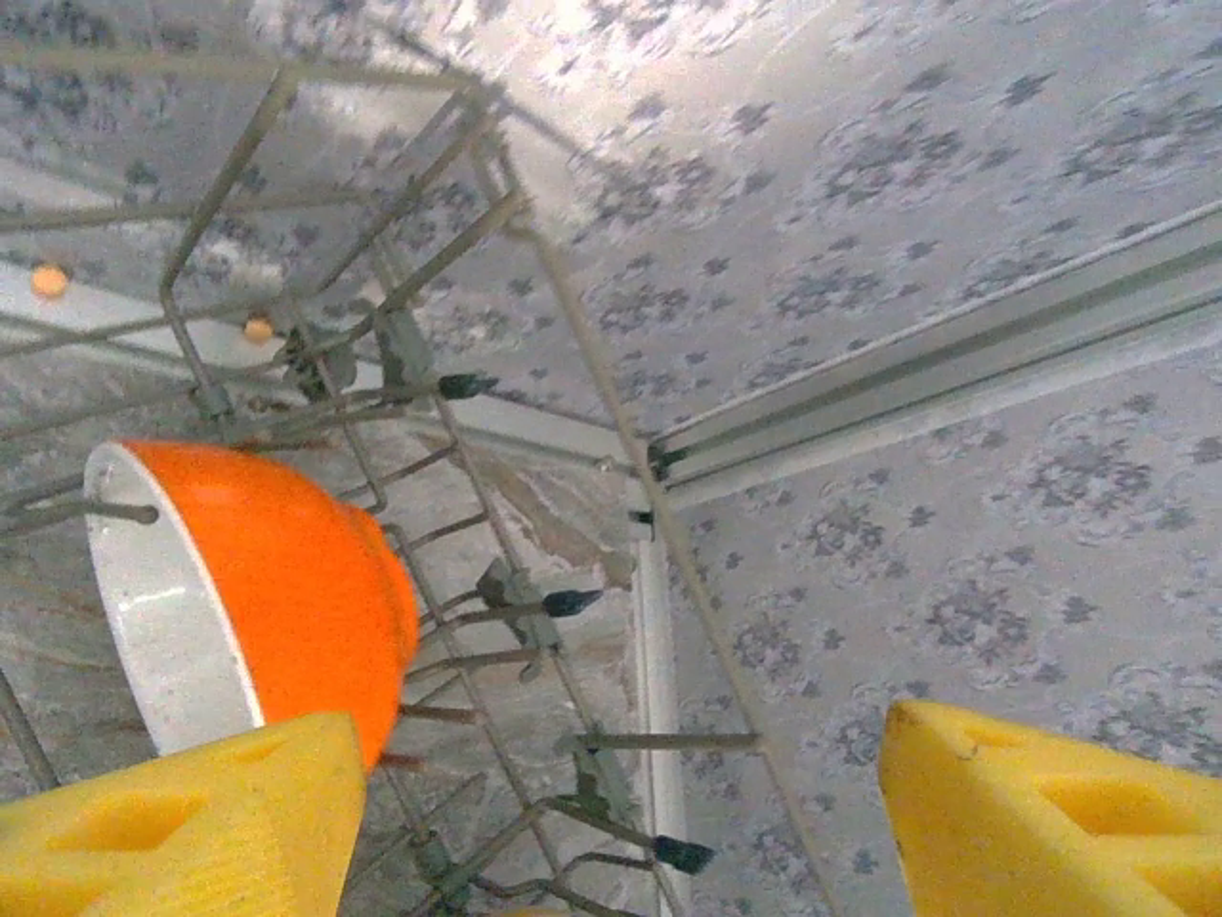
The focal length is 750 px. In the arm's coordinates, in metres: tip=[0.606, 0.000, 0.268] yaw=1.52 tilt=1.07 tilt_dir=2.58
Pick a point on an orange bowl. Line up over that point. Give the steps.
Orange bowl: at (251, 595)
Going straight down, the gripper lands at: (161, 780)
Error right in the picture ≈ -0.023 m (measured in the arm's xy plane; from this camera angle, the point appears right of the landing spot)
Error up in the picture ≈ 0.033 m
Picture right, in the arm's axes = (cos(yaw), sin(yaw)) = (cos(1.52), sin(1.52)) = (0.051, 0.999)
Picture up, in the arm's axes = (-sin(yaw), cos(yaw)) = (-0.999, 0.051)
Move = error right × picture right + error up × picture up = -0.023 × (0.051, 0.999) + 0.033 × (-0.999, 0.051) = (-0.034, -0.021) m
New position = tip + move = (0.606, 0.000) + (-0.034, -0.021) = (0.572, -0.021) m
Length of the move = √((-0.034)² + (-0.021)²) = 0.040 m
Lined up before moving (within 0.02 m)? 0.040 ≥ 0.02, so no
